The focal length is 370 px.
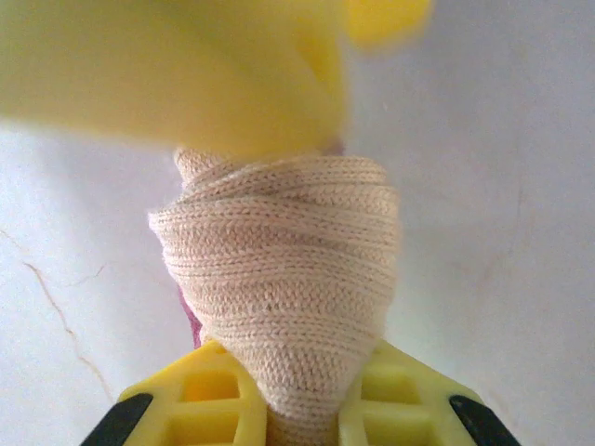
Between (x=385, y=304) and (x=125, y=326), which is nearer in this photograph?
(x=385, y=304)

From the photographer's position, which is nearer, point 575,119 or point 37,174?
point 575,119

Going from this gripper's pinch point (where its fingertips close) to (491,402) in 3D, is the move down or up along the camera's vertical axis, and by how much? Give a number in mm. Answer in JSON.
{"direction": "down", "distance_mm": 24}

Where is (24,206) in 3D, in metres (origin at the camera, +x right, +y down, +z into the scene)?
(-0.122, -0.007, 0.163)

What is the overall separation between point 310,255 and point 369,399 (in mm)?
34

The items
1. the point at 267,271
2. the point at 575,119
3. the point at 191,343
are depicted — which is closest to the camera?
the point at 267,271

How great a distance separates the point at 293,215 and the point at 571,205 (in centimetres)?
9.7

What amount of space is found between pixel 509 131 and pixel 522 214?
26mm

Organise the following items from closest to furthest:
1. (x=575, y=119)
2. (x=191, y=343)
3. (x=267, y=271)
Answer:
(x=267, y=271)
(x=575, y=119)
(x=191, y=343)

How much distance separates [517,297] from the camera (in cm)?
11.4

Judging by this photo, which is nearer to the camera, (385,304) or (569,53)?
(385,304)

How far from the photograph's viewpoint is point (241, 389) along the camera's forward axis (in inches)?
2.58

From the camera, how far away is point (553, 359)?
112 mm

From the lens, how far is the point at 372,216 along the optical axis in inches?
2.55

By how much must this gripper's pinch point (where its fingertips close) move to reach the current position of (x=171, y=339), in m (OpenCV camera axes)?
(-0.051, 0.013, 0.052)

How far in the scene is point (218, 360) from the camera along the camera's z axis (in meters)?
0.075

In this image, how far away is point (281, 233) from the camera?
0.062 meters

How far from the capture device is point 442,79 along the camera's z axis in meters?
0.119

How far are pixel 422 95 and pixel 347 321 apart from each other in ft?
0.296

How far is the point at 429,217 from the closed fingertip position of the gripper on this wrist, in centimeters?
6.1

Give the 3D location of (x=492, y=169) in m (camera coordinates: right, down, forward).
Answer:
(0.062, -0.017, 0.115)

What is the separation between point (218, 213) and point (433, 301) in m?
0.087

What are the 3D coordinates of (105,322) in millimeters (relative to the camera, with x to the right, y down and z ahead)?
(-80, 42, 153)

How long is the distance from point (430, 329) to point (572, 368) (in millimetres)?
42

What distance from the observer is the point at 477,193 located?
117 millimetres

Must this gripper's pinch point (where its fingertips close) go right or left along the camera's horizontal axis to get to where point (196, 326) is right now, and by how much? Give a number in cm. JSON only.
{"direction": "left", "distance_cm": 4.0}

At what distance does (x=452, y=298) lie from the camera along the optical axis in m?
0.119
